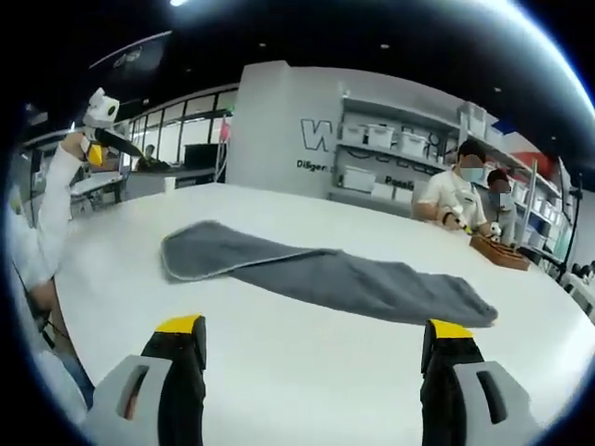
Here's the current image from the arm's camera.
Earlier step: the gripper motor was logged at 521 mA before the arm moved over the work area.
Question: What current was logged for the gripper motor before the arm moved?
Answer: 521 mA

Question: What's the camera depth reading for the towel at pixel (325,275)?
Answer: 0.35 m

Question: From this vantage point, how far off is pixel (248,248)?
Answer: 0.41 m

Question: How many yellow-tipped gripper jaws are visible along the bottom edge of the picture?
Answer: There are two yellow-tipped gripper jaws along the bottom edge.

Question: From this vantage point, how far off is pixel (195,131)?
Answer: 3.46 m

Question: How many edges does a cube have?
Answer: Twelve edges

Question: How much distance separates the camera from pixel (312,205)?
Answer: 0.96 m

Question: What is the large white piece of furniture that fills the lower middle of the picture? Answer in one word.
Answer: Table

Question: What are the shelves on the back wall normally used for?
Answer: They are normally used for storing and holding things.

